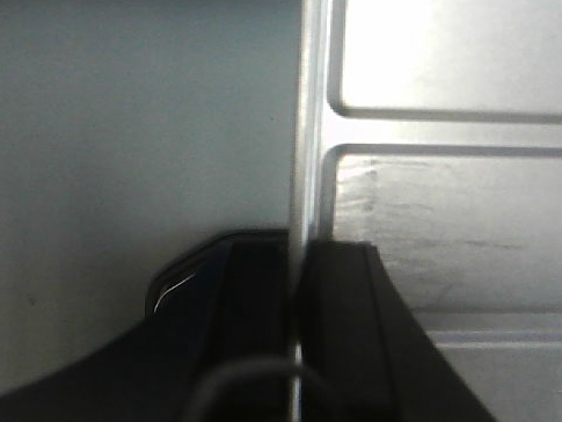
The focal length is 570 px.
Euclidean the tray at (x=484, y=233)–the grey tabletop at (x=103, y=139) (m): 0.886
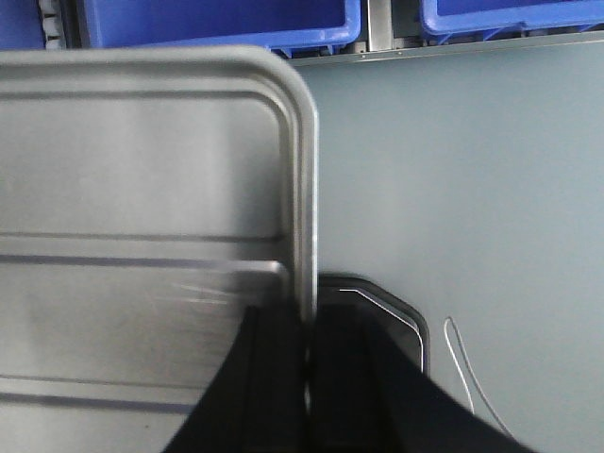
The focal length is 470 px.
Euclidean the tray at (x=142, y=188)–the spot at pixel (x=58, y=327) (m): 0.047
